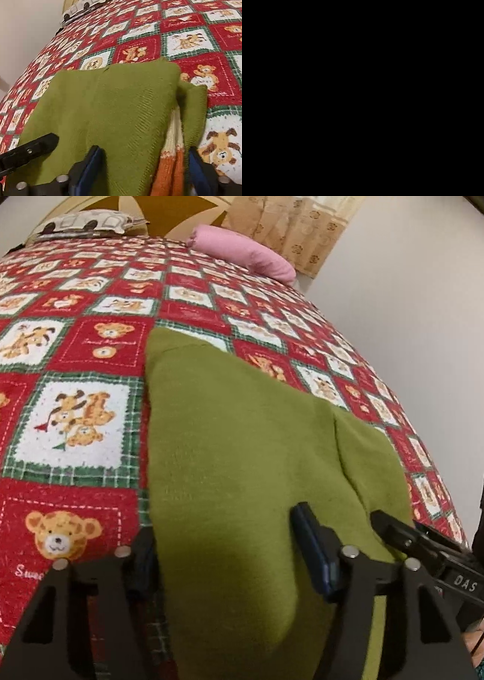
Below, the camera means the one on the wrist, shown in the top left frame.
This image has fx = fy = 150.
the point at x=172, y=67 z distance from camera: 11.5cm
depth order the point at x=44, y=117 vs the point at x=142, y=124 - farther: The point at x=44, y=117
less depth (the point at x=136, y=195 vs the point at x=76, y=73): The point at x=136, y=195
